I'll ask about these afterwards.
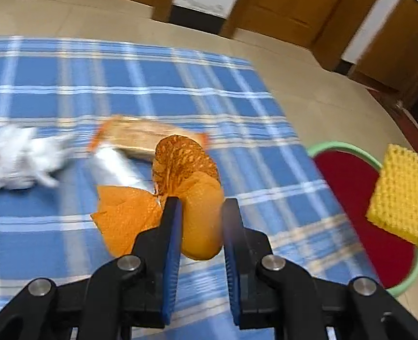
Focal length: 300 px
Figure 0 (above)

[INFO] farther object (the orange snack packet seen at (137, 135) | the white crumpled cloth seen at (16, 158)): the orange snack packet
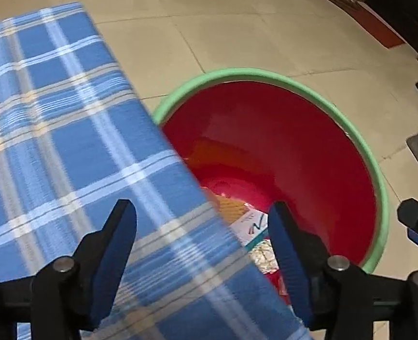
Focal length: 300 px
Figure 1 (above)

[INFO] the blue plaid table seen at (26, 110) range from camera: 20.1 cm
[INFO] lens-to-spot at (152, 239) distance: 17.7 cm
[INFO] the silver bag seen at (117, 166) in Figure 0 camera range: 21.1 cm
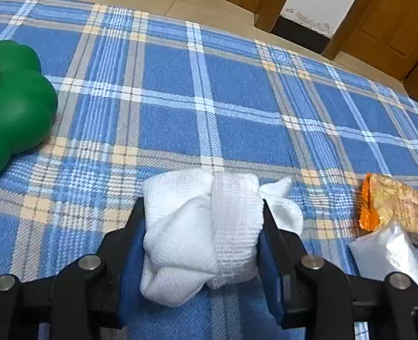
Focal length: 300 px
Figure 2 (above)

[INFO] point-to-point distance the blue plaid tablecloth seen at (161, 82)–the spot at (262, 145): 7.9 cm
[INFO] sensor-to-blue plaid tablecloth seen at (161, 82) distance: 19.1 cm
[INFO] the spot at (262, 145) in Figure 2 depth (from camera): 18.7 cm
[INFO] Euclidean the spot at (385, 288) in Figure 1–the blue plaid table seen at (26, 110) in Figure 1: 24.9 cm
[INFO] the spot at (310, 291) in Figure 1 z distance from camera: 7.5 cm
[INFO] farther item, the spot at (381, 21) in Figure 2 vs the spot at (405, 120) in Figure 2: the spot at (381, 21) in Figure 2
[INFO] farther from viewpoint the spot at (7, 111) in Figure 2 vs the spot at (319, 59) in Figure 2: the spot at (319, 59) in Figure 2
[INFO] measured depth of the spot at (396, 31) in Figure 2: 162.3 cm
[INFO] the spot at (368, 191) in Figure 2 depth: 17.6 cm
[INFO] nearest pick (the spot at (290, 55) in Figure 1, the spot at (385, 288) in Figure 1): the spot at (385, 288) in Figure 1
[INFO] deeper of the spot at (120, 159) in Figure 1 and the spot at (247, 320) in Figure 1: the spot at (120, 159) in Figure 1
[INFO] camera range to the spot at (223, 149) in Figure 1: 41.2 cm
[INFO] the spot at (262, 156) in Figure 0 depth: 32.1 cm
